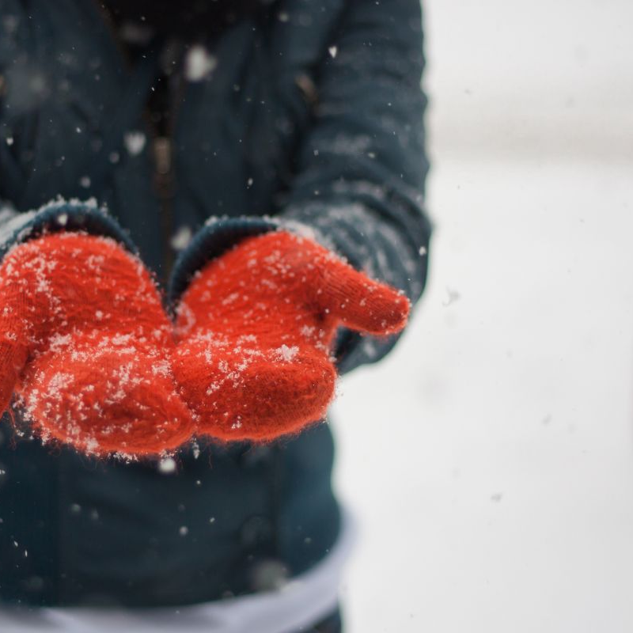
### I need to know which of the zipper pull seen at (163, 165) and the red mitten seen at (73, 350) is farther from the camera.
The zipper pull.

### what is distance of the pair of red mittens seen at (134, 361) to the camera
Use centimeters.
About 51.1 centimeters.

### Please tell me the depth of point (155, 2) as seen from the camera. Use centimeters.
About 71.4 centimeters.

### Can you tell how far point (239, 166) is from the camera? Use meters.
About 0.737 meters.

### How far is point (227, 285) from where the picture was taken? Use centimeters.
About 61.1 centimeters.

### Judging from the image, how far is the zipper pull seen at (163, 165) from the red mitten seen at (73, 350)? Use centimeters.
About 24.9 centimeters.

